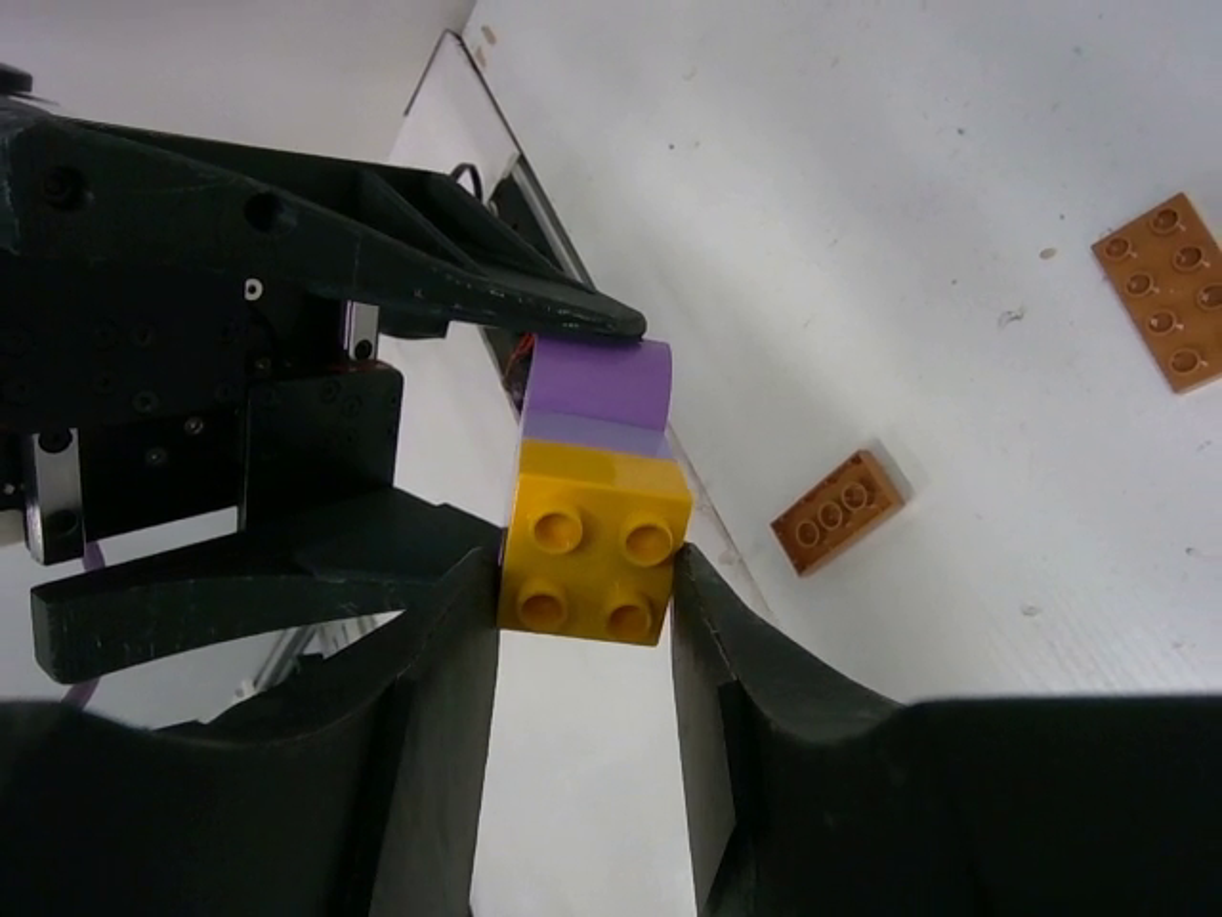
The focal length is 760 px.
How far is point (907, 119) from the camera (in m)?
0.346
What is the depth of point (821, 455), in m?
0.379
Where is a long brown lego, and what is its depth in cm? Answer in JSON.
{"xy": [1159, 258], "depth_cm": 26.4}
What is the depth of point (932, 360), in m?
0.336
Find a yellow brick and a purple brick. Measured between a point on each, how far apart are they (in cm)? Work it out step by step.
Yellow brick: pixel (600, 516), depth ≈ 13.4 cm
Purple brick: pixel (617, 383), depth ≈ 17.4 cm
Gap in the image plane ≈ 2.8 cm
Depth gap = 17.4 − 13.4 = 4.0 cm
Straight-line distance = √(gap in the image plane² + depth gap²) = √(2.8² + 4.0²) = 4.9 cm
